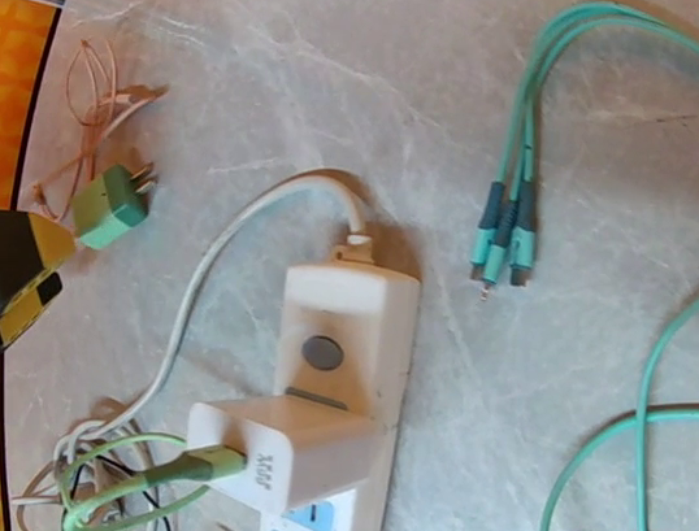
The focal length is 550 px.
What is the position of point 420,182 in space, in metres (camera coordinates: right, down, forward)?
(0.030, -0.035, 0.230)

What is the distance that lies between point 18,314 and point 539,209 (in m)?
0.330

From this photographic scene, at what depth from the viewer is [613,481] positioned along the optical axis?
0.168 meters

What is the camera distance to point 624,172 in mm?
179

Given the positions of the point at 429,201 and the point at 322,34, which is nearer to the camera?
the point at 429,201

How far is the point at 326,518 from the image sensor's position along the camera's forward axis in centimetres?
20.6

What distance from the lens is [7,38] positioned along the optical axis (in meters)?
0.525

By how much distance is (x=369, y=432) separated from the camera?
0.197 meters

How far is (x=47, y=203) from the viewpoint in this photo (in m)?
0.467

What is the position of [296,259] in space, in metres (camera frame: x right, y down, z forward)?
(-0.025, -0.003, 0.267)

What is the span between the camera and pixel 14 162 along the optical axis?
0.563 meters

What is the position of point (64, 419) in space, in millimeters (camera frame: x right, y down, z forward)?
(-248, 127, 414)

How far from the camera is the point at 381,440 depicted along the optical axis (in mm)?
208

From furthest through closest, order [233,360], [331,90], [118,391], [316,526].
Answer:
[118,391] → [233,360] → [331,90] → [316,526]

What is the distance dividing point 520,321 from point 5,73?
25.34 inches

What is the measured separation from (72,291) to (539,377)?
0.375 meters

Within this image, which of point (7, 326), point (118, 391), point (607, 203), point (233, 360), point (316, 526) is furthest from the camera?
point (118, 391)

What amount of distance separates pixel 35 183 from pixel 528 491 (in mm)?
528

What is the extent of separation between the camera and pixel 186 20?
35.3 cm

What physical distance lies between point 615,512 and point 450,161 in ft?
0.498

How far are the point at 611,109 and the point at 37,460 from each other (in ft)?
1.802

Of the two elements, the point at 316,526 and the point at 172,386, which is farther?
the point at 172,386

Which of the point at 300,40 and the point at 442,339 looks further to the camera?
the point at 300,40
